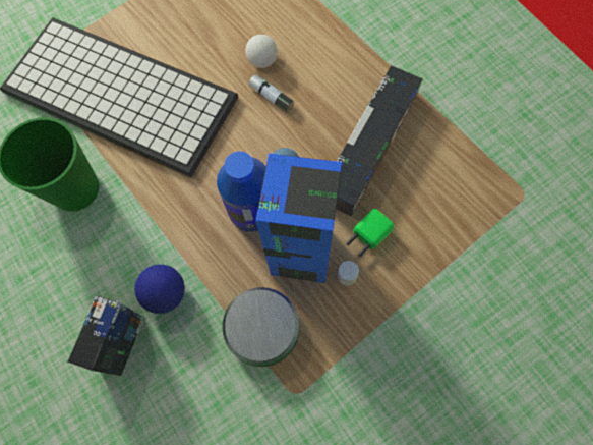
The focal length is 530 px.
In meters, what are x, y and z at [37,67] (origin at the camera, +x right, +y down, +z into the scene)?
(-0.354, -0.211, 0.719)

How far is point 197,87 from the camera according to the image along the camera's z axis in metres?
0.70

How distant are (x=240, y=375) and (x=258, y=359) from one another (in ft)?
0.15

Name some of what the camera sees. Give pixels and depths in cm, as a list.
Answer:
- battery (272, 94): 69.8 cm
- box (298, 215): 45.1 cm
- ball (261, 51): 69.5 cm
- bottle (241, 188): 55.5 cm

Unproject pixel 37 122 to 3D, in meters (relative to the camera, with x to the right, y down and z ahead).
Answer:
(-0.294, -0.113, 0.597)

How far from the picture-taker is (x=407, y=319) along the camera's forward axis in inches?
24.30

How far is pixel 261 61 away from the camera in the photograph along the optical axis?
0.70 metres

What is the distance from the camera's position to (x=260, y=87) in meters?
0.70

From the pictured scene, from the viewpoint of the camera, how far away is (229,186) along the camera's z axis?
0.56 metres

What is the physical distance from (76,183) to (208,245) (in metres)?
0.17

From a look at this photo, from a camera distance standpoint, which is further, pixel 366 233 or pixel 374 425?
pixel 366 233

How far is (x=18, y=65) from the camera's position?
0.72 m

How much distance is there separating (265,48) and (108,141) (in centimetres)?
24.1

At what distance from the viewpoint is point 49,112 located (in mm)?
707

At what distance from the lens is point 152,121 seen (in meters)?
0.69

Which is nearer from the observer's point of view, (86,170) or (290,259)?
(290,259)

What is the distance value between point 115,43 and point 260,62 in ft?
0.69

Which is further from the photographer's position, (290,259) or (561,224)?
(561,224)
